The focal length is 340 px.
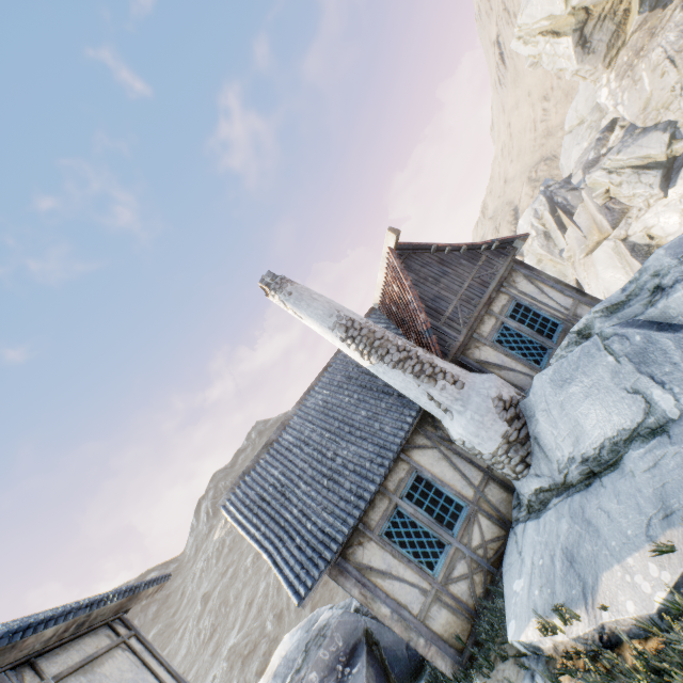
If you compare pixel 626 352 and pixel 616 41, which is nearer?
pixel 626 352

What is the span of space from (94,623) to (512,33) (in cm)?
8678

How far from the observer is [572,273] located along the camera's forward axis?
31172 millimetres

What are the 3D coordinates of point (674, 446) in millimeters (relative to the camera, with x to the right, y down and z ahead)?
(4017, 1266, 4113)

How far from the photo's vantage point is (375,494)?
23.0ft

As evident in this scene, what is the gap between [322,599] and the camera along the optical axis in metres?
33.2

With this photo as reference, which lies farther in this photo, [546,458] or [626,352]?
[546,458]

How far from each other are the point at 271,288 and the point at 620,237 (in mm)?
29514

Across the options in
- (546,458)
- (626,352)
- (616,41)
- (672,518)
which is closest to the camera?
(672,518)

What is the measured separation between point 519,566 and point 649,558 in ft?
8.65

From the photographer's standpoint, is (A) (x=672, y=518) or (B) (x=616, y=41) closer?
(A) (x=672, y=518)

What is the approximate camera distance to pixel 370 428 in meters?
8.24

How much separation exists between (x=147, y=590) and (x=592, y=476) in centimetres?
867

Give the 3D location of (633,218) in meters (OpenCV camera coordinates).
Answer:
(21.41, -9.04, 25.05)

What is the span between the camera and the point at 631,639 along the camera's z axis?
3.82 meters

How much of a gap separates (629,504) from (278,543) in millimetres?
6310

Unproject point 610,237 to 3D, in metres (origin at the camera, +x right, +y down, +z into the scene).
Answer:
(21.00, -8.11, 26.61)

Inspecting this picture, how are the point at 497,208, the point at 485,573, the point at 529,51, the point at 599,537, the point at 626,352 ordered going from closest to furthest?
1. the point at 599,537
2. the point at 626,352
3. the point at 485,573
4. the point at 529,51
5. the point at 497,208

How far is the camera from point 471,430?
6.89 m

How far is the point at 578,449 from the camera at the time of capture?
18.0 ft

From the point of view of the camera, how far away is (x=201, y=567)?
241 ft

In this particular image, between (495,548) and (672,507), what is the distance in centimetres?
402

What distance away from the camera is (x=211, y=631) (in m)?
48.8
